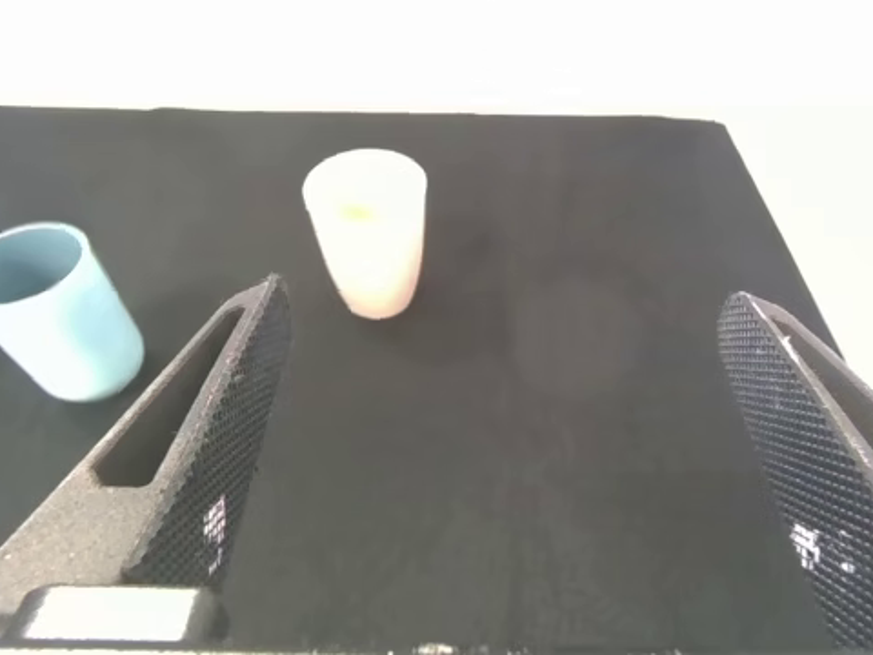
The distance from the camera to the teal cup at (x=50, y=312) is 331 millimeters.
The beige cup at (x=370, y=231) is at a depth of 371 millimeters.
Physically, the beige cup at (x=370, y=231) is about 119 millimeters in length.
Measured point to point, the teal cup at (x=50, y=312) and the beige cup at (x=370, y=231) are 187 millimeters apart.
